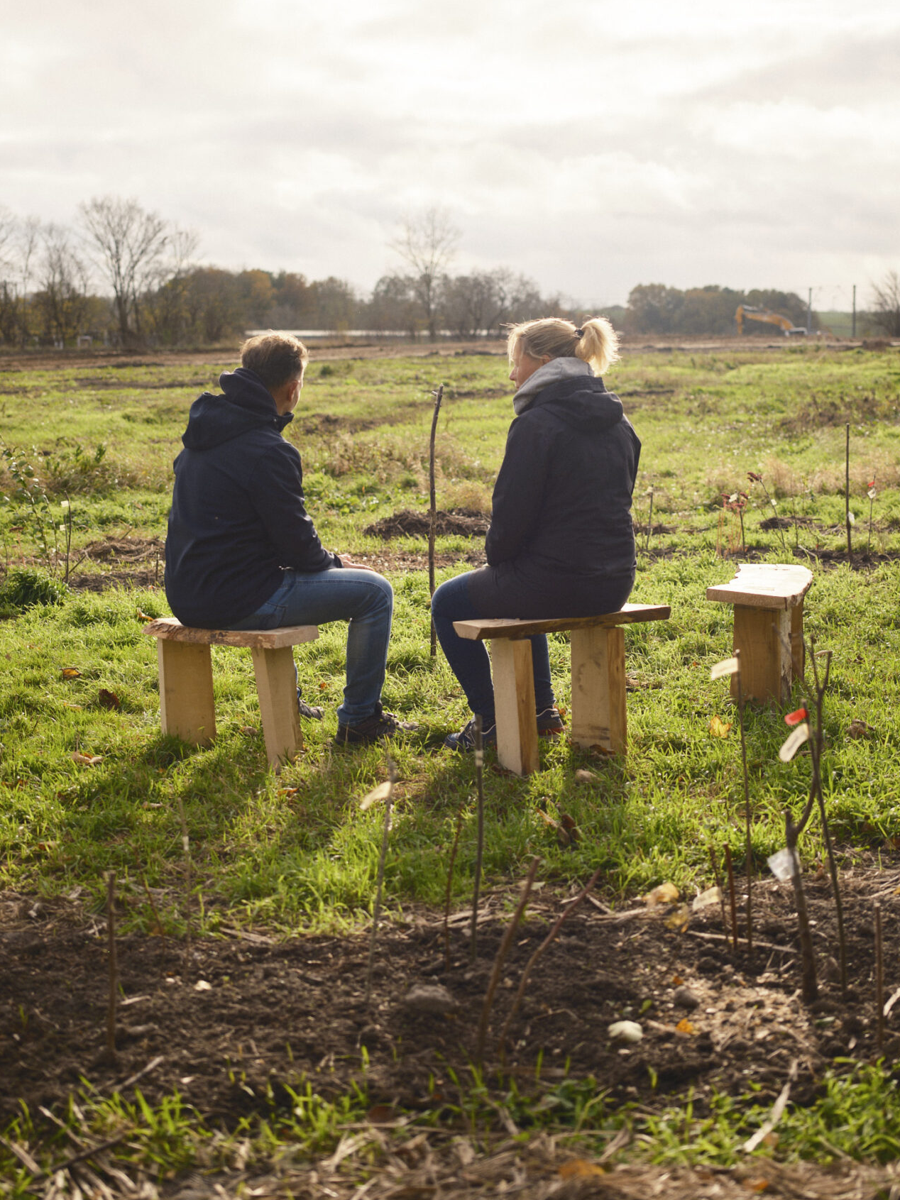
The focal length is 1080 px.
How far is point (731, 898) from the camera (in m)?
3.072
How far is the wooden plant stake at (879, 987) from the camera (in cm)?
261.7
